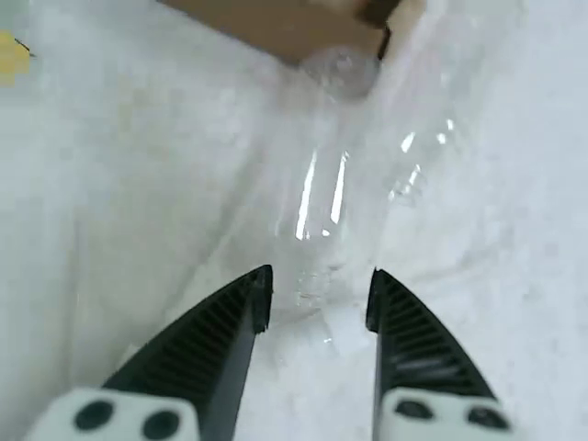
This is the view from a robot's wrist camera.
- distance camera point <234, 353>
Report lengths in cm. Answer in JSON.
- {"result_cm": 9.9}
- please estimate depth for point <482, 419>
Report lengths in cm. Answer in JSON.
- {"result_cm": 7.2}
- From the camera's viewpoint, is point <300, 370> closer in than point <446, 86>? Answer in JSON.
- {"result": true}
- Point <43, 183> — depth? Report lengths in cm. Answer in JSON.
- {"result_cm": 20.1}
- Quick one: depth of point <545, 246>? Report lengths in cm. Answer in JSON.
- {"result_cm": 20.8}
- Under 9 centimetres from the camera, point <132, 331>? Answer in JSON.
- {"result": false}
